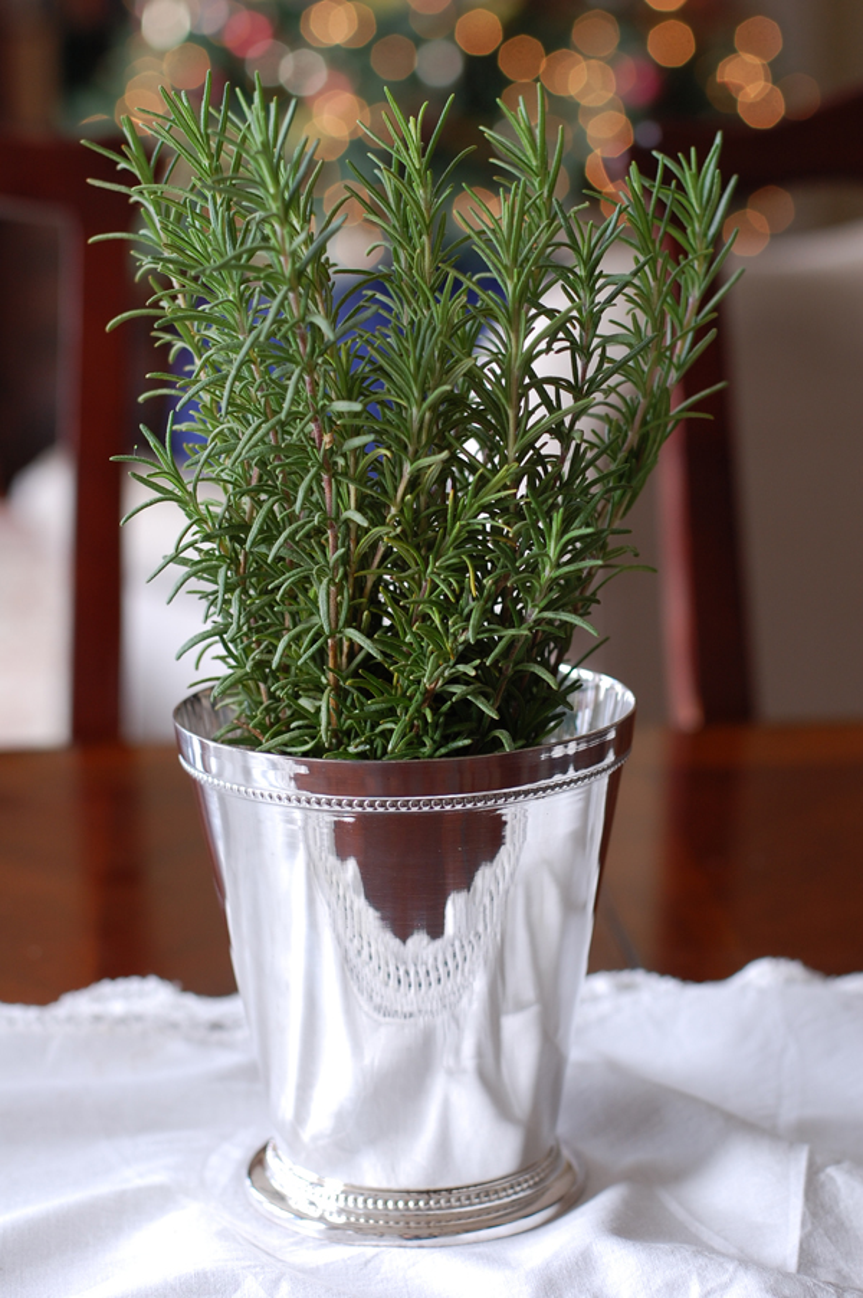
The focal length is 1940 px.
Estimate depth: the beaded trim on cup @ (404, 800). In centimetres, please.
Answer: 40.4 centimetres
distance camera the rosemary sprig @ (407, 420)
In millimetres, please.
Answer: 397 millimetres
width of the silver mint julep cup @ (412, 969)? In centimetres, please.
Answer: 10.7 centimetres
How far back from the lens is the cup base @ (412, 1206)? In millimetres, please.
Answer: 435 millimetres
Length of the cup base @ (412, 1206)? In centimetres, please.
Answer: 7.2 centimetres
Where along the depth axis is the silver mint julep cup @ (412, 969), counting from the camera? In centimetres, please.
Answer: 42.2 centimetres
